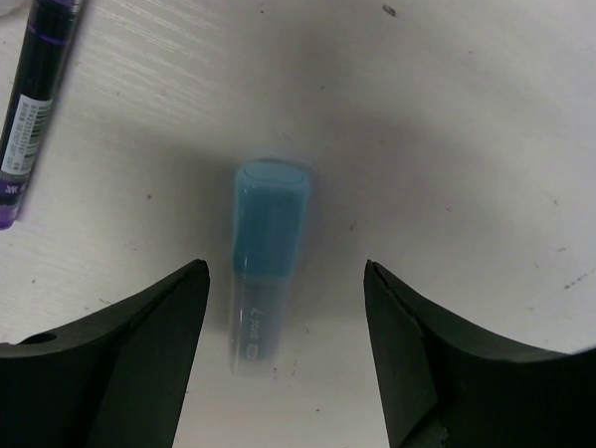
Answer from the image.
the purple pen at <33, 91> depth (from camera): 4 inches
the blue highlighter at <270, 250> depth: 5 inches
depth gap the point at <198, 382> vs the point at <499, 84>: 4 inches
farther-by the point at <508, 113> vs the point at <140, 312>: 1 inch
